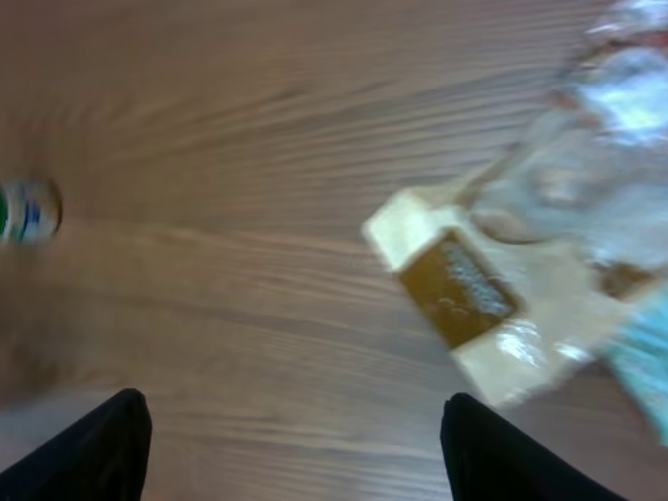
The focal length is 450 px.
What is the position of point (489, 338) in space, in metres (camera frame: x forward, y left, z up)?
(0.302, -0.100, -0.058)

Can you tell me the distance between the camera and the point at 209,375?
42.2cm

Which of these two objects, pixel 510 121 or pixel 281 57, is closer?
pixel 510 121

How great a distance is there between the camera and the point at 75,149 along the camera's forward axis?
455 mm

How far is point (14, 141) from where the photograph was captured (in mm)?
488

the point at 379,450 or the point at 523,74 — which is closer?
the point at 523,74

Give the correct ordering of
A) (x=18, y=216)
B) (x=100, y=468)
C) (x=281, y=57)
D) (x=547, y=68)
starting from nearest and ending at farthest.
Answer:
(x=100, y=468) < (x=547, y=68) < (x=281, y=57) < (x=18, y=216)

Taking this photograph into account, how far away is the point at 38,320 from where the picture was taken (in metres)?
0.503

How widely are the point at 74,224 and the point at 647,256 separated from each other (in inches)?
19.67

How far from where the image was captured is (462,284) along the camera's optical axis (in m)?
0.308

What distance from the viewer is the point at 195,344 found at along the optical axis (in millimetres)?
425

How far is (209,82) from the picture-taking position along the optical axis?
0.390 m

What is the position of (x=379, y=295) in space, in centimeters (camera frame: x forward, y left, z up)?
(35.6, -3.4, -3.5)

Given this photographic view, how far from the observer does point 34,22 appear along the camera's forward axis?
0.459 m

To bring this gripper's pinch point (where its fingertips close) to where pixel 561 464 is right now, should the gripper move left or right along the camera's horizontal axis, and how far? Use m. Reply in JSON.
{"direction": "right", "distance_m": 0.040}

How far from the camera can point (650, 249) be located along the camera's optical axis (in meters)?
0.267

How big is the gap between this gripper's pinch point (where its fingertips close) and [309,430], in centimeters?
32.0

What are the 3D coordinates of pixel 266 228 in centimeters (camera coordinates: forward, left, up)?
(38.5, 5.8, 1.8)

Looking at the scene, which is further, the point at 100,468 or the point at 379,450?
the point at 379,450

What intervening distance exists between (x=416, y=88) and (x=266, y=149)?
0.425 feet

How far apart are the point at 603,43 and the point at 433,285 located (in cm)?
18.3

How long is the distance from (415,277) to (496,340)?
67 millimetres

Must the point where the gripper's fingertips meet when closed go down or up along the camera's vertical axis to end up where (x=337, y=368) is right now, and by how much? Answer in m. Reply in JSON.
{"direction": "down", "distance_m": 0.063}

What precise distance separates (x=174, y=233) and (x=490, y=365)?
0.294m

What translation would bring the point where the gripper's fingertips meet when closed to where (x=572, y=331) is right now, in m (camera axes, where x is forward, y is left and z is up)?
(0.188, -0.151, -0.015)

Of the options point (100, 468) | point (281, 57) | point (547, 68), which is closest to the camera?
point (100, 468)

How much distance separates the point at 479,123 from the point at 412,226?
8.4 centimetres
